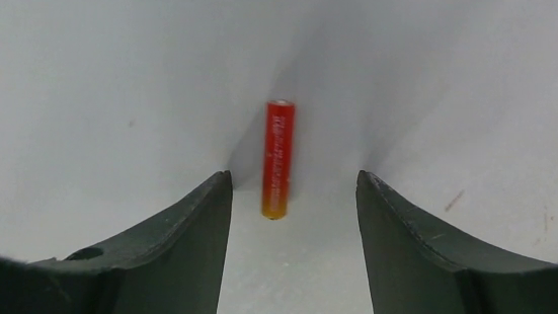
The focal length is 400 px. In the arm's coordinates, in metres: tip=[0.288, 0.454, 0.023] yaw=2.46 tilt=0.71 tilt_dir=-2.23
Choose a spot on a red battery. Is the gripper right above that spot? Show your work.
Red battery: pixel (279, 132)
Going straight down, the gripper lands at: (293, 178)
Gap right in the picture ≈ -0.004 m
Gap up in the picture ≈ 0.018 m
Picture right, in the arm's axes = (cos(yaw), sin(yaw)) = (cos(2.46), sin(2.46)) = (-0.777, 0.630)
Picture up, in the arm's axes = (-sin(yaw), cos(yaw)) = (-0.630, -0.777)
Move = gap right · picture right + gap up · picture up = -0.004 · (-0.777, 0.630) + 0.018 · (-0.630, -0.777) = (-0.008, -0.017) m
Target = tip + move = (0.288, 0.454) + (-0.008, -0.017) = (0.280, 0.437) m
Length of the move = √((-0.008)² + (-0.017)²) = 0.019 m
Lined up (within 0.02 m)? 0.019 < 0.02, so yes
